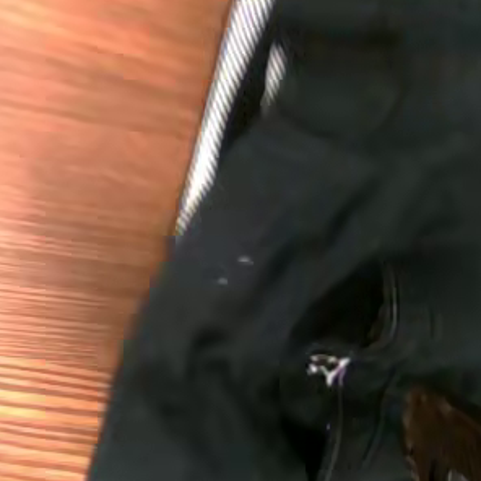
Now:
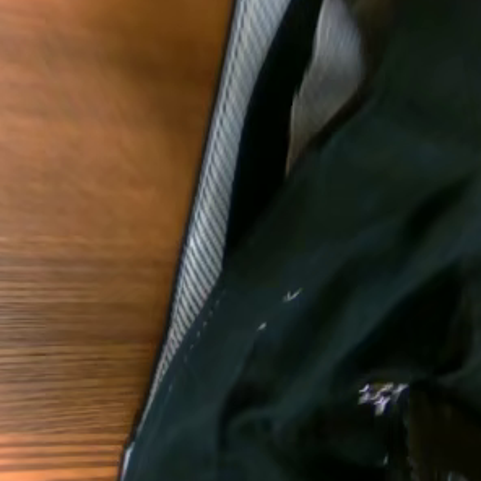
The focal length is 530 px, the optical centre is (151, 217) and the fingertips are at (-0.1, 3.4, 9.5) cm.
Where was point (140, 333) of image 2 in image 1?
[138, 290]
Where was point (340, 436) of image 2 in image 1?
[293, 399]
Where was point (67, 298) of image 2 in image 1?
[84, 254]
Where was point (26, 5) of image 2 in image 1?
[87, 40]
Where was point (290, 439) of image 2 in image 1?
[249, 391]
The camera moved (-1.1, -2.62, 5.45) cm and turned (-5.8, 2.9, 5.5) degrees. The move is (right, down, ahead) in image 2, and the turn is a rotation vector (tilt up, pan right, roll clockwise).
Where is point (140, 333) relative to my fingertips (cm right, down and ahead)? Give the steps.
Match in image 1: (138, 290)
Lens distortion: small
Corrected for the turn = (138, 290) rotated by (5.8, -2.9, -5.5) degrees = (116, 238)
Shift in y = 238 - 333 = -95 px
Pixels from centre = 238 - 217 = 21 px
Depth = (focal length * move down - pixels from centre * move ahead) / shift = (530 * (-2.62) - 21 * 5.45) / (-95) = (-1388.6 - 114.45) / (-95) = -1503.05 / (-95) = 15.8 cm
Right of the camera = (x - centre x) * depth / focal length = (140 - 151) * 15.8 / 530 = -0.3 cm
Down from the camera = (y - centre y) * depth / focal length = (333 - 217) * 15.8 / 530 = 3.5 cm
From the fingertips = (right, down, depth) - fingertips = (-0.3, 3.5, 15.8) - (-0.1, 3.4, 9.5) = (-0.2, 0.1, 6.3) cm
Between the fingers? no
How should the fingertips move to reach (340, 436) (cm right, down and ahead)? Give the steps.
Match in image 1: (293, 399)
Lens distortion: small
Corrected for the turn = (293, 399) rotated by (5.8, -2.9, -5.5) degrees = (275, 327)
Shift in y = 327 - 436 = -109 px
Pixels from centre = 327 - 217 = 110 px
Depth = (focal length * move down - pixels from centre * move ahead) / shift = (530 * (-2.62) - 110 * 5.45) / (-109) = (-1388.6 - 599.5) / (-109) = -1988.1 / (-109) = 18.2 cm
Right of the camera = (x - centre x) * depth / focal length = (340 - 151) * 18.2 / 530 = 6.5 cm
Down from the camera = (y - centre y) * depth / focal length = (436 - 217) * 18.2 / 530 = 7.5 cm
From the fingertips = (right, down, depth) - fingertips = (6.5, 7.5, 18.2) - (-0.1, 3.4, 9.5) = (6.6, 4.1, 8.7) cm
Between the fingers? no
